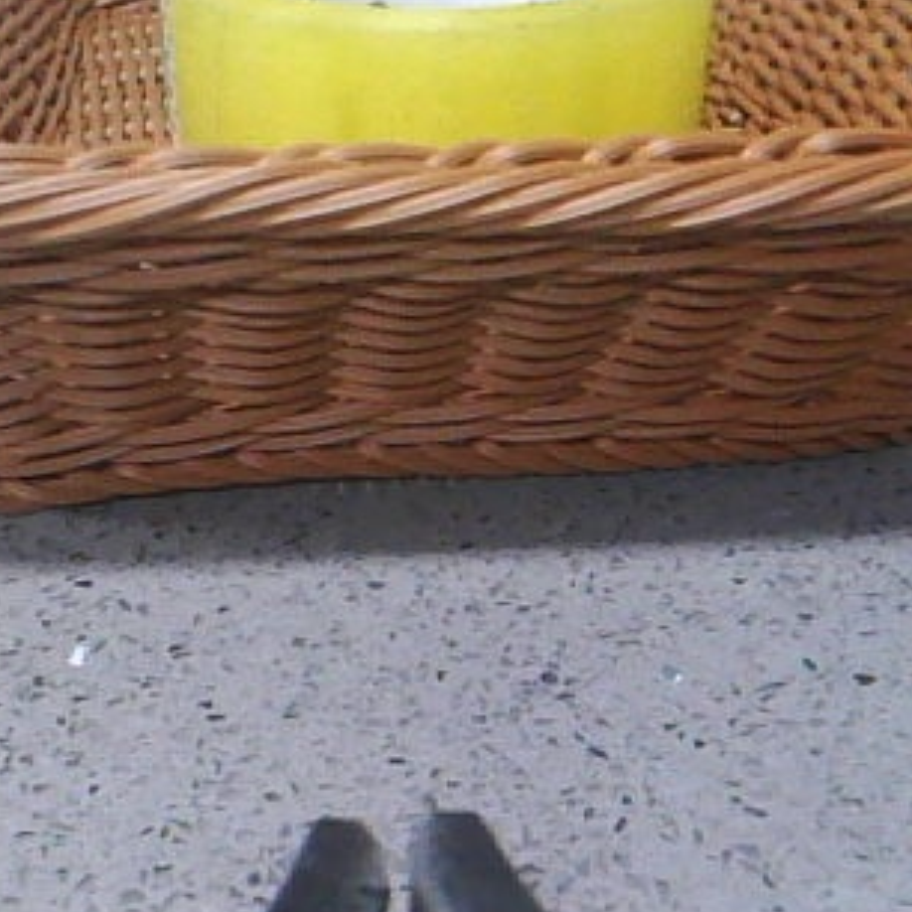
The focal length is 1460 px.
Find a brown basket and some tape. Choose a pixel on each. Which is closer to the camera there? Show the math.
Brown basket: pixel (779, 338), depth ≈ 22.5 cm
Tape: pixel (314, 31), depth ≈ 25.2 cm
Comparison: 22.5 < 25.2
Closer: brown basket
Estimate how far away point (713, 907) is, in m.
0.176
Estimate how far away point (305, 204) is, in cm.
18.8
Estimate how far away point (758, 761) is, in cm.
19.7
